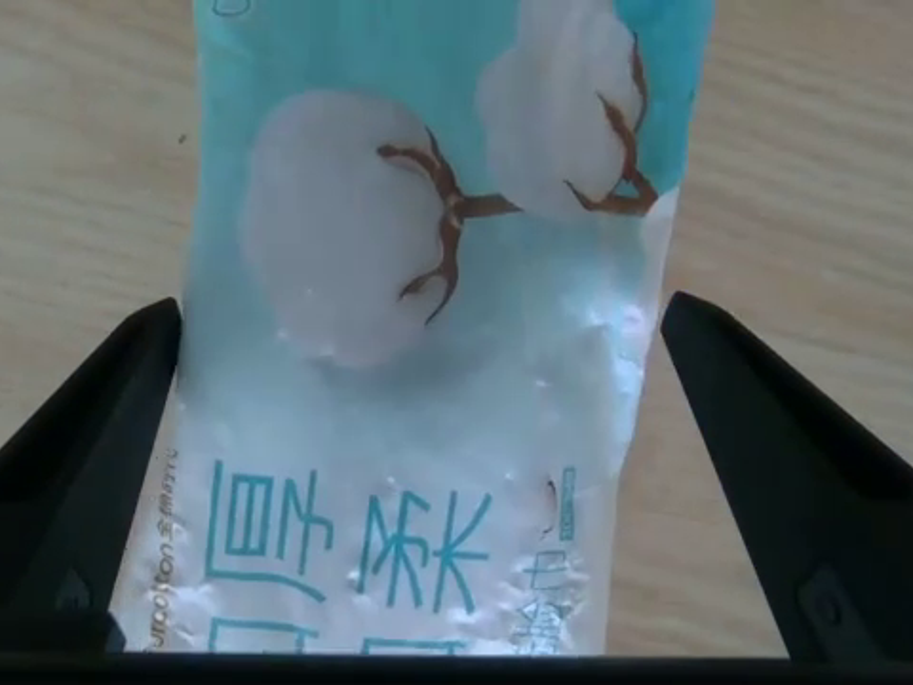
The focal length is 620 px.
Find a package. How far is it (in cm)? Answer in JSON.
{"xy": [446, 136], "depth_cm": 10.2}
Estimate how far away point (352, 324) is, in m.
0.108
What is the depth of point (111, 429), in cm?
8.6
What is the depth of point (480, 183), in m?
0.104
